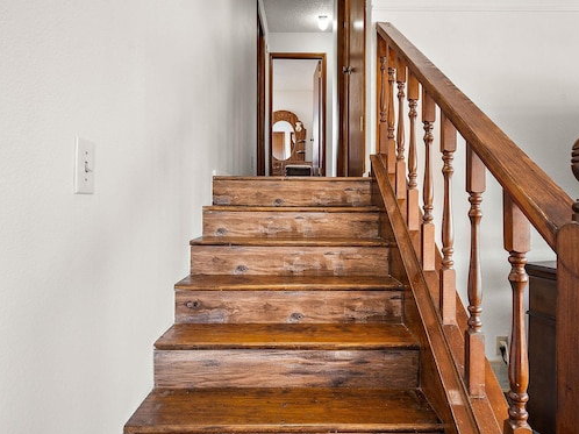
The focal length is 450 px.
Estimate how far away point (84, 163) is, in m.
0.964
